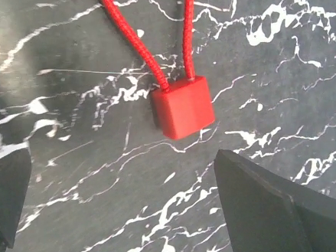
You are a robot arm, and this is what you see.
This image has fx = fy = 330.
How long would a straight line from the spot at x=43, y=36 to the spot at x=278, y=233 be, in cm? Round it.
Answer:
14cm
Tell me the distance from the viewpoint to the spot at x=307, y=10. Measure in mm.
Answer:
278mm
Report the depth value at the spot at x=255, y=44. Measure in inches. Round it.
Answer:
10in
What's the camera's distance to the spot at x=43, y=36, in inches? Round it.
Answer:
6in
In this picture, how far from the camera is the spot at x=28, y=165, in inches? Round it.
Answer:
6in
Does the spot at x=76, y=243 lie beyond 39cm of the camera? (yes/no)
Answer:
no
